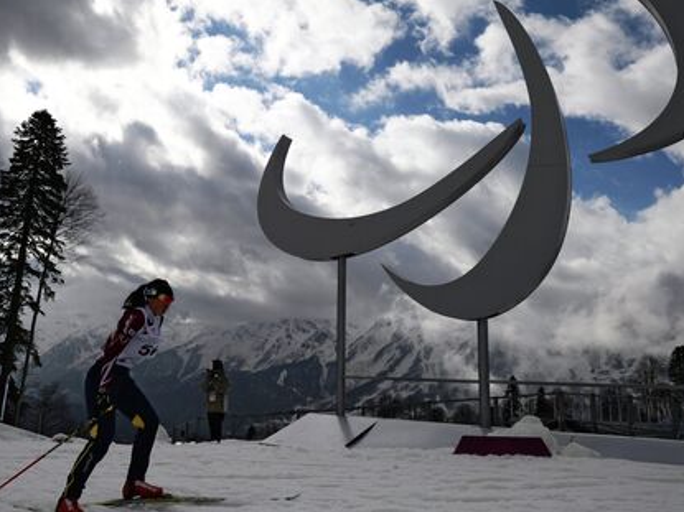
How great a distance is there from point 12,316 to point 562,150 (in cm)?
2239

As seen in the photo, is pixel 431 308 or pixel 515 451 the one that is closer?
pixel 515 451

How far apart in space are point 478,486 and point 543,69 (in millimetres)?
9285

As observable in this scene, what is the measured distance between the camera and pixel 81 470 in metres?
4.94

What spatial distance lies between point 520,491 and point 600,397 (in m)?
5.93

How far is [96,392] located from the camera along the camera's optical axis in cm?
530

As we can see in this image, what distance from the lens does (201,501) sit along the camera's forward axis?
5.75 m

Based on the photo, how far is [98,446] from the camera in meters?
5.11

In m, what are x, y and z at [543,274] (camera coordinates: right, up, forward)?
(3.72, -0.33, 11.94)

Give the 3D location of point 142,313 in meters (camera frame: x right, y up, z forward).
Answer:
(-1.73, -0.50, 5.41)

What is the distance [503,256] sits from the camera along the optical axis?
40.5 feet

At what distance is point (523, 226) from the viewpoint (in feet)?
40.2

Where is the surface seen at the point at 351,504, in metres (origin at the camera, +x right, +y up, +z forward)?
(0.08, -2.26, 5.83)

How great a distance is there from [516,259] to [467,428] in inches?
131

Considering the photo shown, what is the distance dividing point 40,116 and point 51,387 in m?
41.5

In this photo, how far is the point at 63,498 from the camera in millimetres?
4840

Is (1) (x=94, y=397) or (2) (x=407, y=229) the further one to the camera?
(2) (x=407, y=229)

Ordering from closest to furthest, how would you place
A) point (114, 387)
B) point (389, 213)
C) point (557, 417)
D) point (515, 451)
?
1. point (114, 387)
2. point (515, 451)
3. point (557, 417)
4. point (389, 213)

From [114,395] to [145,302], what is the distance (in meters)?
0.82

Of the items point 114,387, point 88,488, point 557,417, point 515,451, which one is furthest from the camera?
point 557,417

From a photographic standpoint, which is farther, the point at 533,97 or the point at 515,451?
the point at 533,97

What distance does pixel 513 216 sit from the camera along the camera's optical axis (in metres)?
12.4

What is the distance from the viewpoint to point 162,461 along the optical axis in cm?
938
